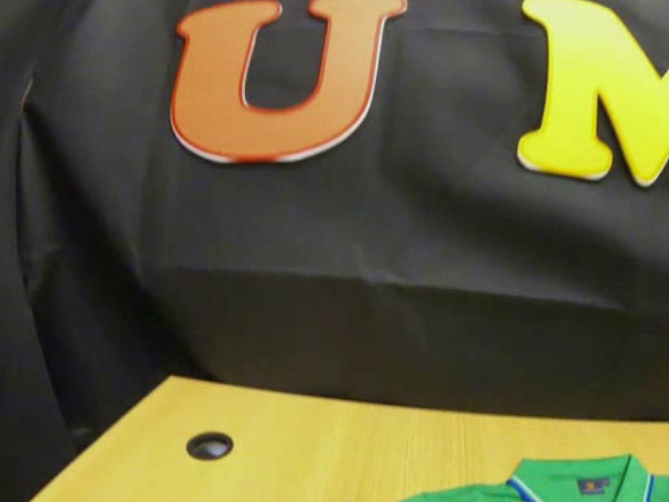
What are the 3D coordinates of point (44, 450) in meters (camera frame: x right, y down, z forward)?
(-0.509, 0.325, 0.524)

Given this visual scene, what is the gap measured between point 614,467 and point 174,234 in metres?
0.622

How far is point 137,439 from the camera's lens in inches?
16.84

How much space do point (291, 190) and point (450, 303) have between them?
0.238 metres

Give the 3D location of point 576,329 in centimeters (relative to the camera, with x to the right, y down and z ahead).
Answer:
(28.8, 9.6, 44.4)

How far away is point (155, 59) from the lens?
52.8 centimetres

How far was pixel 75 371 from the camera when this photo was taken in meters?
0.580

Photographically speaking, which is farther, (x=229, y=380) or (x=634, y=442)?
(x=229, y=380)

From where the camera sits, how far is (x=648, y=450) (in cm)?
36.2

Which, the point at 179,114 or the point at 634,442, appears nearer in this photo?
the point at 634,442

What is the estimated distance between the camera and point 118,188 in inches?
21.45

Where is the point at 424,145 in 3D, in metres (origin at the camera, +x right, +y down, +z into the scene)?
(0.096, -0.139, 0.466)

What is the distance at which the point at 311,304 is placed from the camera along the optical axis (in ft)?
1.678

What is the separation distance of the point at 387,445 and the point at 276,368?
18.7cm

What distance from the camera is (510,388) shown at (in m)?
0.471

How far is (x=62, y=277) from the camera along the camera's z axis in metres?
0.563

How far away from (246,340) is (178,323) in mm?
105

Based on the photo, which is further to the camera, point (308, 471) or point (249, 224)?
point (249, 224)

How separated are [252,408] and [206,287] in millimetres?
187

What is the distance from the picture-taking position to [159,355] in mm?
575

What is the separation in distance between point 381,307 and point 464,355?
0.121m
